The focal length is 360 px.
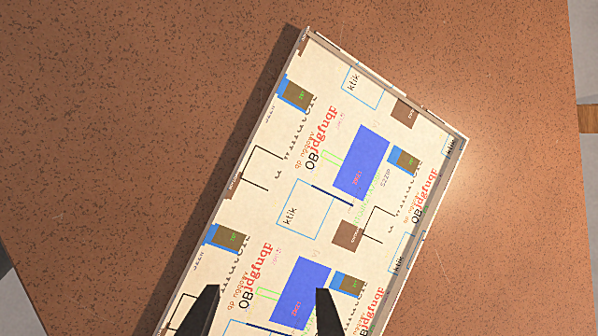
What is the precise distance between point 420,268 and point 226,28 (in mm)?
270

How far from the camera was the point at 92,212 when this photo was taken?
23.1 cm

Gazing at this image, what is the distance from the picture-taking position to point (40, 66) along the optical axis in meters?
0.21

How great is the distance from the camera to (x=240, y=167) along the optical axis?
25.1 centimetres

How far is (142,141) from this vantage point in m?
0.24

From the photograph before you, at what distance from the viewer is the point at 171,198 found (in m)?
0.25

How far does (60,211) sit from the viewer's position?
0.22 m

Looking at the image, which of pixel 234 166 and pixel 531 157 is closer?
pixel 234 166

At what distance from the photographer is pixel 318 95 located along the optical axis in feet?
0.91

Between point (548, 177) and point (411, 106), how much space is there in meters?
0.21

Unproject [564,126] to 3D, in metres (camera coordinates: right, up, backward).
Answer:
(0.293, 0.046, -0.395)

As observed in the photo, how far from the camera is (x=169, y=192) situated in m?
0.25

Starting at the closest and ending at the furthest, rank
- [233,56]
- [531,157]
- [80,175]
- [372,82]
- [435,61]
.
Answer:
[80,175] → [233,56] → [372,82] → [435,61] → [531,157]

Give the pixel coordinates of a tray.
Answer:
[321, 203]

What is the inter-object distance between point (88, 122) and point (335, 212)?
189 millimetres

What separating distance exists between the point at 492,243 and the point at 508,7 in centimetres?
23.4

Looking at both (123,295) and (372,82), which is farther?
(372,82)

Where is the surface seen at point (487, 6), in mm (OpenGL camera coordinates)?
(176, 151, -334)
